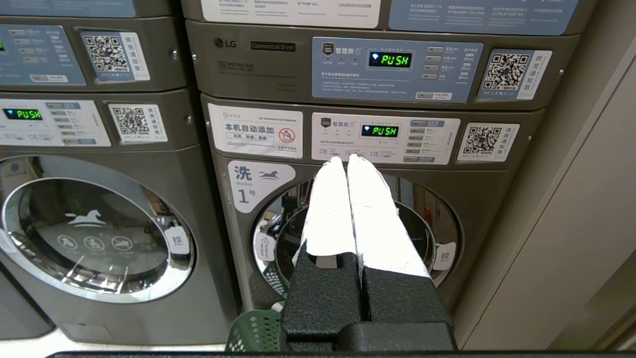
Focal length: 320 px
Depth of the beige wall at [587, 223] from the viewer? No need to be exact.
It's 29 in away.

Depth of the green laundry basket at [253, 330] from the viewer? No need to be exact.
It's 41 in away.

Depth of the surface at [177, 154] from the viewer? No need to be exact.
It's 28 in away.

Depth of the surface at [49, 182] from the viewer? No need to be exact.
It's 30 in away.

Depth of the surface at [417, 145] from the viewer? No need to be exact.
It's 25 in away.

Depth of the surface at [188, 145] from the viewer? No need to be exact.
It's 28 in away.

